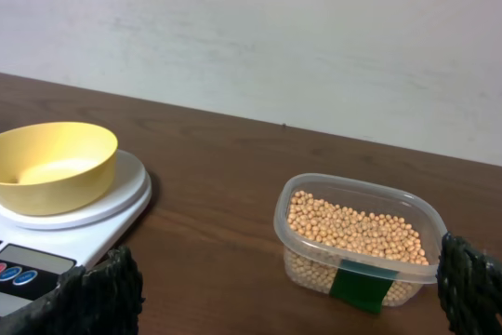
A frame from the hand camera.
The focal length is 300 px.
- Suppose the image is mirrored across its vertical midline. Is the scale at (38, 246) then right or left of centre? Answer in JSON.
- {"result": "right"}
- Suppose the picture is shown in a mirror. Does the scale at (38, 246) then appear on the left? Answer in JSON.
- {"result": "no"}
